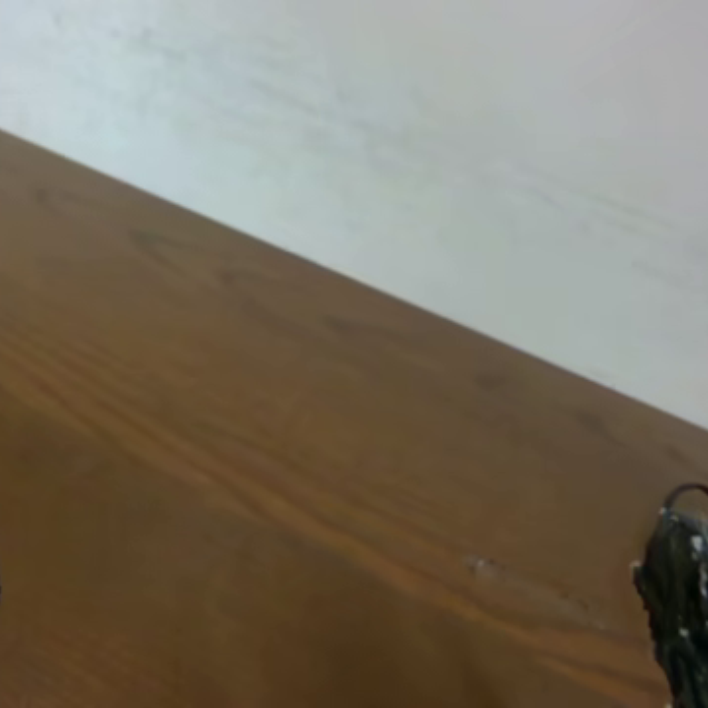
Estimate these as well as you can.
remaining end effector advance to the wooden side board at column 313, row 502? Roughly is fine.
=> 22 centimetres ahead.
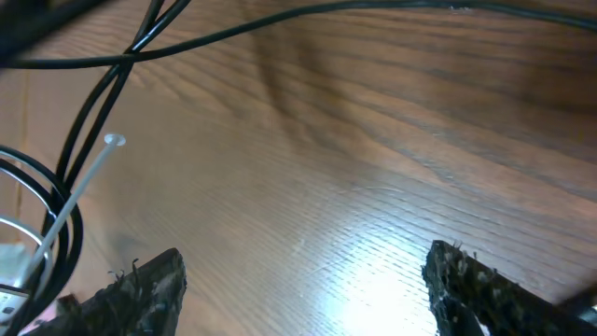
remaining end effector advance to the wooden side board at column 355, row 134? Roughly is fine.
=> 12 centimetres ahead.
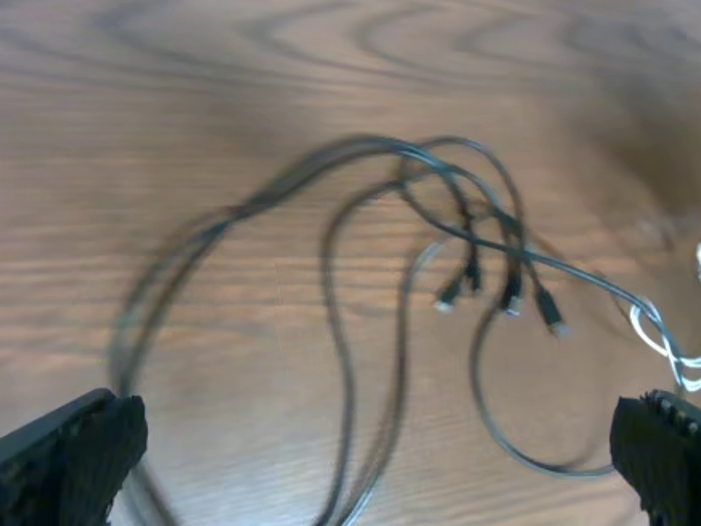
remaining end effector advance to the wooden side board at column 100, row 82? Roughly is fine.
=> 32 centimetres ahead.
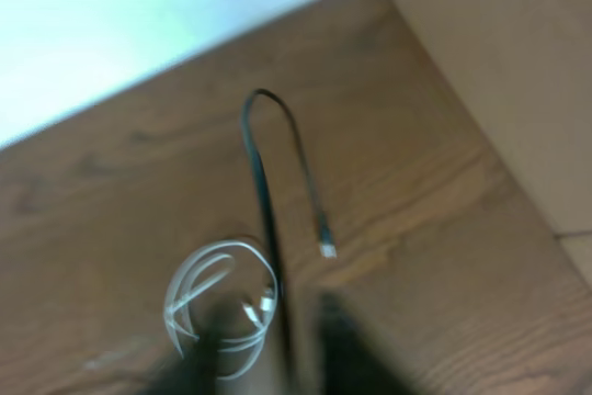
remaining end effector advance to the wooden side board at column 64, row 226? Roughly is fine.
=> 31 centimetres ahead.
